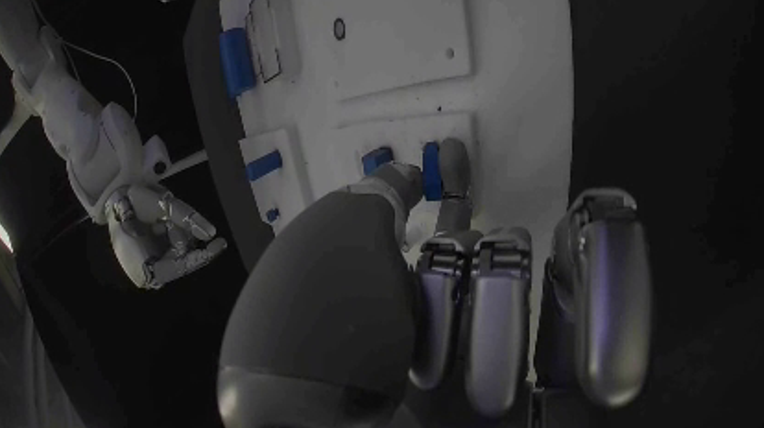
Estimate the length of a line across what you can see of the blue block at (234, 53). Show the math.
Physical size: about 6.3 cm
Edges: (229, 29), (242, 91)
Size in the image = sqrt((242 - 229)^2 + (91 - 29)^2) = 63 px
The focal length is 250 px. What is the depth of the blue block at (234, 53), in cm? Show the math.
Depth = focal length * physical size / size in the image = 250 * 6.3 / 63 = 25.0 cm
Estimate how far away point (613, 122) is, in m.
0.10
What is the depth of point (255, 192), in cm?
34.2
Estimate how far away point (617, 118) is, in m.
0.09
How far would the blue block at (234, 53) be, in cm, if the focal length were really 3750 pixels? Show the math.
Depth = focal length * physical size / size in the image = 3750 * 6.3 / 63 = 375.0 cm
